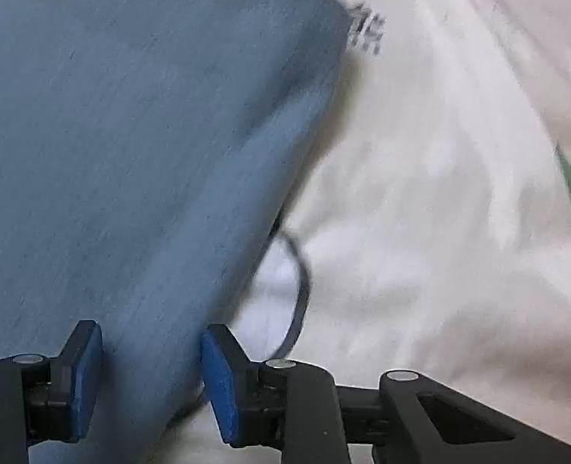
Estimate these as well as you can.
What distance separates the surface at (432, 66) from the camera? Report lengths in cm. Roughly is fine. 25 cm
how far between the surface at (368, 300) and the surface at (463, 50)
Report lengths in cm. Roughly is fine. 14 cm
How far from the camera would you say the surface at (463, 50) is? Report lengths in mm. 259 mm
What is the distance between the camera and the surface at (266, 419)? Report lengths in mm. 100 mm
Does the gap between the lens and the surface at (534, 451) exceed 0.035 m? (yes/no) yes
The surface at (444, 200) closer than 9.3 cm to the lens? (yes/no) no
